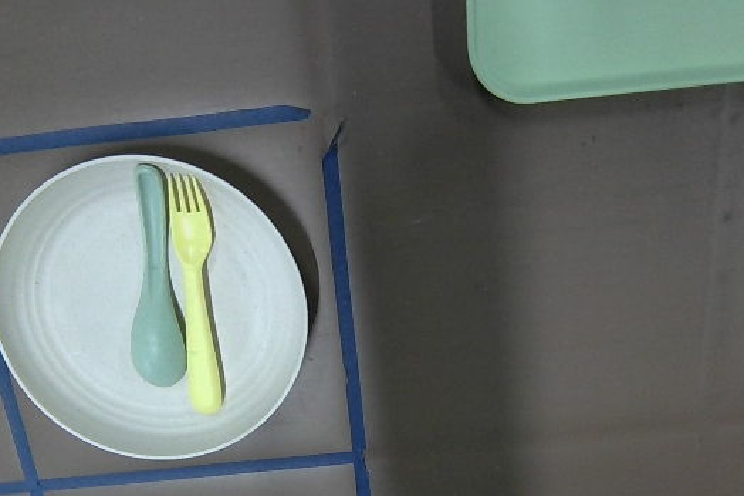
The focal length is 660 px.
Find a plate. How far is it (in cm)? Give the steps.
Location: (66, 279)
Opposite edges: (33, 192), (262, 421)
Apparent size = sqrt((262 - 33)**2 + (421 - 192)**2) = 324 px
Physical size ~ 20.0 cm
Distance from the camera = focal length * physical size / apparent size = 660 * 20.0 / 324 = 40.7 cm
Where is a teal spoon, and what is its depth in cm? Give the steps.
Location: (156, 341)
Opposite edges: (158, 169), (158, 385)
Apparent size = 385 - 169 = 216 px
Physical size ~ 14.4 cm
Distance from the camera = focal length * physical size / apparent size = 660 * 14.4 / 216 = 44.0 cm
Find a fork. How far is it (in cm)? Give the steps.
Location: (189, 211)
Opposite edges: (185, 175), (212, 412)
Apparent size = sqrt((212 - 185)**2 + (412 - 175)**2) = 239 px
Physical size ~ 15.8 cm
Distance from the camera = focal length * physical size / apparent size = 660 * 15.8 / 239 = 43.6 cm
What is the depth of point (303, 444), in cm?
47.3
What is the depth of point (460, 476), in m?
0.48
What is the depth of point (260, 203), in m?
0.42
